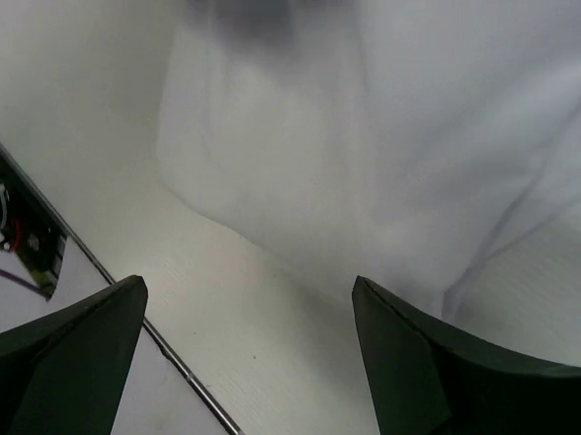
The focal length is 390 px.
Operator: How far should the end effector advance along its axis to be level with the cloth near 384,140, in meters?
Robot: 0.082 m
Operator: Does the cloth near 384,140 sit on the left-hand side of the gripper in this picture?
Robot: No
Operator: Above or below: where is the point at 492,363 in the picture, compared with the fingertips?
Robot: Below
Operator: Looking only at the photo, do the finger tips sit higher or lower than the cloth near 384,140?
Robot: Lower
